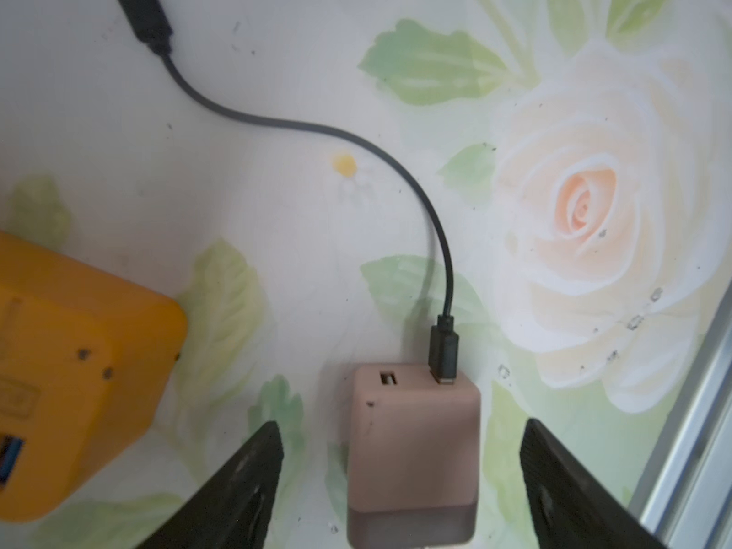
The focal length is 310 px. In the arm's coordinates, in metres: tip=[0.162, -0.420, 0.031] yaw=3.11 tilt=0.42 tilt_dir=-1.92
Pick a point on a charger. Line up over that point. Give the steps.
Charger: pixel (413, 475)
Spot straight below the gripper: (405, 440)
Error right in the image: about 0.001 m
Error up in the image: about -0.005 m
Image right, in the arm's axes = (cos(yaw), sin(yaw)) = (cos(3.11), sin(3.11)) = (-1.000, 0.032)
Image up, in the arm's axes = (-sin(yaw), cos(yaw)) = (-0.032, -1.000)
Move = error right * image right + error up * image up = 0.001 * (-1.000, 0.032) + (-0.005) * (-0.032, -1.000) = (-0.001, 0.005) m
New position = tip + move = (0.162, -0.420) + (-0.001, 0.005) = (0.161, -0.415) m
Length of the move = sqrt((-0.001)^2 + 0.005^2) = 0.005 m
Lined up before moving (within 0.02 m)? 0.005 < 0.02, so yes
